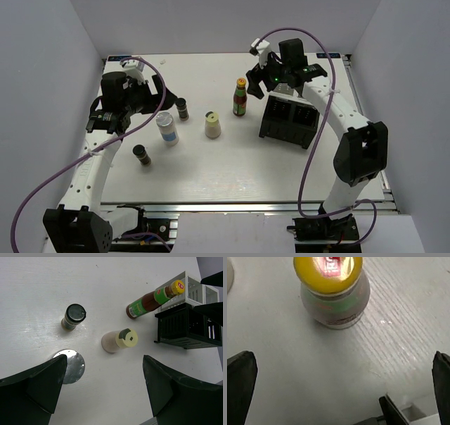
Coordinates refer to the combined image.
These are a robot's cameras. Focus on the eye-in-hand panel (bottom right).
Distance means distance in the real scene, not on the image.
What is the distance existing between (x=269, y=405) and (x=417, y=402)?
0.483 feet

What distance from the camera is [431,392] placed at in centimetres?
34.2

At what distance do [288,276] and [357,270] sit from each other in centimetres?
20.2

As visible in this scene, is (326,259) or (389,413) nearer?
(326,259)

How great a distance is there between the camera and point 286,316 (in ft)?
1.138

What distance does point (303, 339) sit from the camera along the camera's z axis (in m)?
0.346

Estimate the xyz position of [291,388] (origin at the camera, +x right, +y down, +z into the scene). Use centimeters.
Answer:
(-4.7, 4.8, 34.6)

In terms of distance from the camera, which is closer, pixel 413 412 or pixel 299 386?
pixel 413 412

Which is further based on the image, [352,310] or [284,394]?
[284,394]

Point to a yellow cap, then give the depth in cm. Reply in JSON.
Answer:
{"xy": [330, 260], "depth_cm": 15.6}

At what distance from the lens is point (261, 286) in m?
0.348

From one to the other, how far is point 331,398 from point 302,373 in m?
0.039

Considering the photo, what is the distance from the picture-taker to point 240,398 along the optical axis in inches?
5.26

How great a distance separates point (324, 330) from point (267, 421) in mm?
108

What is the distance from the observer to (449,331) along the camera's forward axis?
0.343m

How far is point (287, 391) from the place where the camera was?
346 millimetres

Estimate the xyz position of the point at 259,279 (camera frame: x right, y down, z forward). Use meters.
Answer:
(-0.082, -0.063, 0.348)

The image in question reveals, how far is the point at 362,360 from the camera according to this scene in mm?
345
